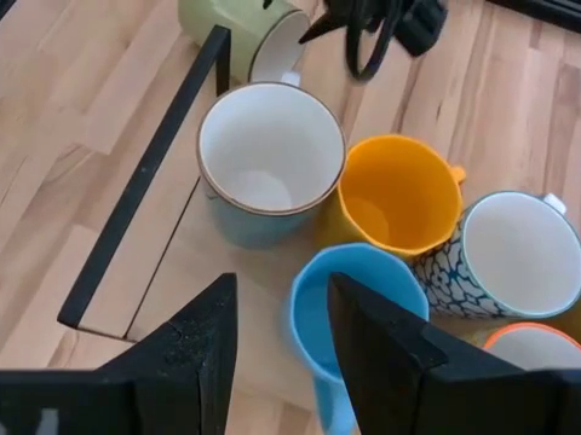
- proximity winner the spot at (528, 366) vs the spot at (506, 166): The spot at (528, 366).
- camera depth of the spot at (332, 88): 0.475 m.
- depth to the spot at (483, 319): 0.284 m.
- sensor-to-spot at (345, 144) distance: 0.259 m.
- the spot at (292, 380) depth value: 0.320 m.
